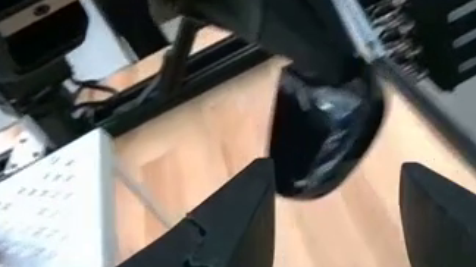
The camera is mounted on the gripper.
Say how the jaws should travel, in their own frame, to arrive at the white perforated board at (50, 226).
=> Left by 13.9 cm, down by 9.2 cm, forward by 11.2 cm.
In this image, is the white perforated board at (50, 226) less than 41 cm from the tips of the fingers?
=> Yes.
